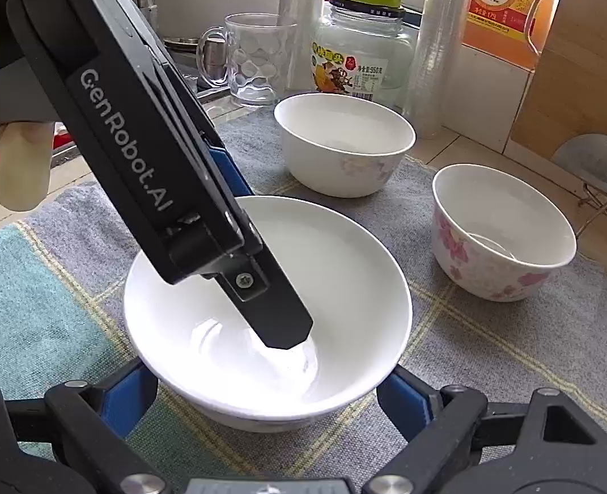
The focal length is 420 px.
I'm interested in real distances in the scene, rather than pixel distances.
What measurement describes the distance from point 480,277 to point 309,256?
0.395 feet

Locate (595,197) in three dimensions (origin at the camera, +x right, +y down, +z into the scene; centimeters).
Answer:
(26.8, -4.7, 31.6)

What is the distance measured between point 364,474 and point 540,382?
0.412 ft

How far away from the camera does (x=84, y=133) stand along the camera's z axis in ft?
0.238

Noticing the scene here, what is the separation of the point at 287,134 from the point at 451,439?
252 millimetres

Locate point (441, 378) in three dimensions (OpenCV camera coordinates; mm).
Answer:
(76, 70, 213)

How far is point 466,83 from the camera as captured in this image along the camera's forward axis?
438mm

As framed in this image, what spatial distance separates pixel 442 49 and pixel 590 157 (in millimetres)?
182

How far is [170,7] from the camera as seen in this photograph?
65.3 cm

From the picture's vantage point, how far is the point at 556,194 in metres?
0.403

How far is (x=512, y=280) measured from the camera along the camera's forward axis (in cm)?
22.7

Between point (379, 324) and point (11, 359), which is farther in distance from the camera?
point (11, 359)

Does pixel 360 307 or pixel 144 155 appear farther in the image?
pixel 360 307

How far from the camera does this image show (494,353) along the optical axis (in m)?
0.231

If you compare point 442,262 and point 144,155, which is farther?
point 442,262

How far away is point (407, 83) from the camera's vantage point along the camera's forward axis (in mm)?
431

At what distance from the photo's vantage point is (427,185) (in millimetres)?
354
